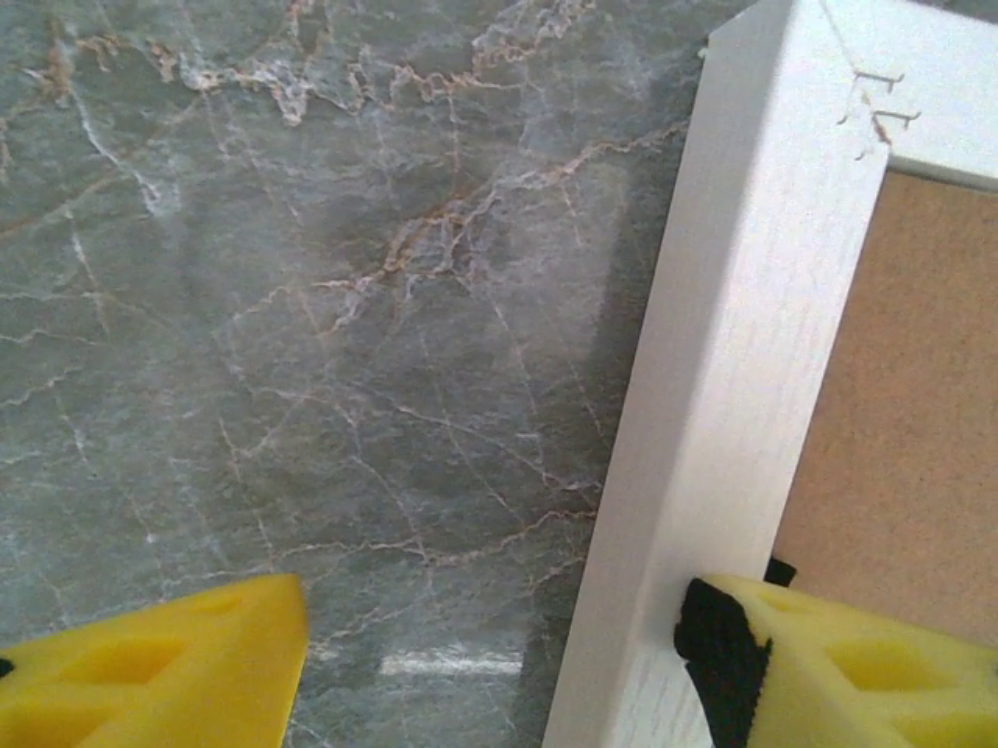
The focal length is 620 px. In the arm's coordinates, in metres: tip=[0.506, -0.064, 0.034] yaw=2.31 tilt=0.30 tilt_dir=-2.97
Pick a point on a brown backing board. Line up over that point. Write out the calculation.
Brown backing board: pixel (889, 530)
Going straight down, the gripper lands at: (483, 545)
Offset right in the picture ~ 0.081 m
Offset up in the picture ~ -0.003 m
Picture right, in the arm's axes = (cos(yaw), sin(yaw)) = (cos(2.31), sin(2.31)) = (-0.674, 0.739)
Picture up, in the arm's axes = (-sin(yaw), cos(yaw)) = (-0.739, -0.674)
Move = offset right * picture right + offset up * picture up = 0.081 * (-0.674, 0.739) + (-0.003) * (-0.739, -0.674) = (-0.052, 0.062) m
Goal = tip + move = (0.506, -0.064) + (-0.052, 0.062) = (0.454, -0.002) m
Distance to move = sqrt((-0.052)**2 + 0.062**2) = 0.081 m
Lined up before moving (within 0.02 m)? 0.081 >= 0.02, so no
